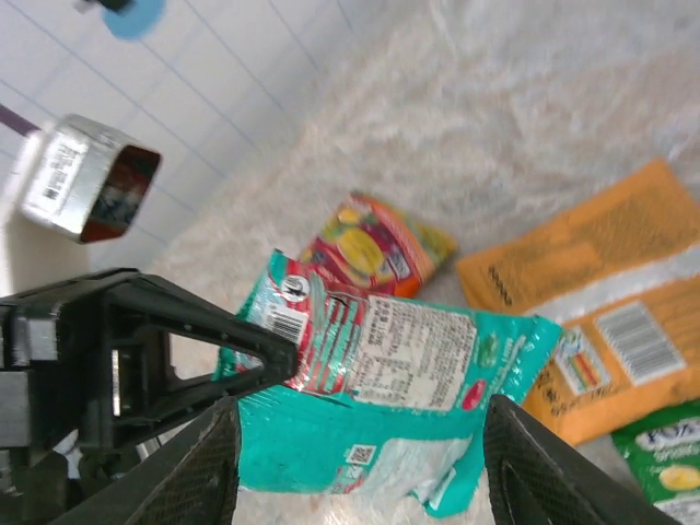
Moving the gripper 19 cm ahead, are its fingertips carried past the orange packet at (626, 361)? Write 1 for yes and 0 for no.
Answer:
1
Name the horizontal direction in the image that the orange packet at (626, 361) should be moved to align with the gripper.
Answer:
Left.
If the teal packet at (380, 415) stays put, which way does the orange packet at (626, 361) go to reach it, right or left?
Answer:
Left.
